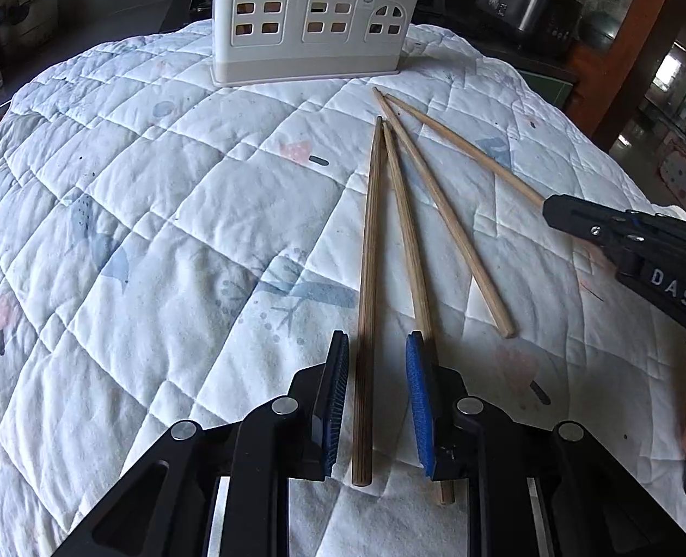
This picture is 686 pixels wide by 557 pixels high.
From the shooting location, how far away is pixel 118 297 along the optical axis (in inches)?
5.19

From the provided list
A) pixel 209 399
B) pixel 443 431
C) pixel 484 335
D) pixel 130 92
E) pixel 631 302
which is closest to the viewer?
pixel 443 431

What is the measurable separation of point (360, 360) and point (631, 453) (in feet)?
0.536

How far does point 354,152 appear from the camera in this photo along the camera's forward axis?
0.211 metres

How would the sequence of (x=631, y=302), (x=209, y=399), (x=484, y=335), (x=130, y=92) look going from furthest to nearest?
(x=130, y=92) > (x=631, y=302) > (x=484, y=335) > (x=209, y=399)

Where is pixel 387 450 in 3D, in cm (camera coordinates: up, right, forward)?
(-6.6, 1.5, 11.5)

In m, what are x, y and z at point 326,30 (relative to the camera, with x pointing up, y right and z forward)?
(0.214, -0.020, 0.234)

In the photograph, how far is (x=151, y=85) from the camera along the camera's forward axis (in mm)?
241

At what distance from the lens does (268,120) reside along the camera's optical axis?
22.0 centimetres

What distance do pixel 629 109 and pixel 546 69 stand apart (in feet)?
1.413

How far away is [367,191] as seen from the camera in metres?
0.191

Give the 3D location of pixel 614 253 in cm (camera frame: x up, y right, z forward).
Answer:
(0.9, 11.0, 10.4)

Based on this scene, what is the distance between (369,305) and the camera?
14.5 cm

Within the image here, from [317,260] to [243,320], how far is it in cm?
4.6

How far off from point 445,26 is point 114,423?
896 millimetres

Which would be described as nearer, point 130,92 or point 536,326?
point 536,326

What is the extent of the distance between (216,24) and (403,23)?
0.586 feet

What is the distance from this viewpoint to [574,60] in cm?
71.2

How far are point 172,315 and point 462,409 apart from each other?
119mm

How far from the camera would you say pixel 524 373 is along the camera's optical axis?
139 mm

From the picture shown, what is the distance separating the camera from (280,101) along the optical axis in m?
0.238

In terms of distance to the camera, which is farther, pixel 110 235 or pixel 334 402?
pixel 110 235

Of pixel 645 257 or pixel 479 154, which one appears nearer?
pixel 645 257
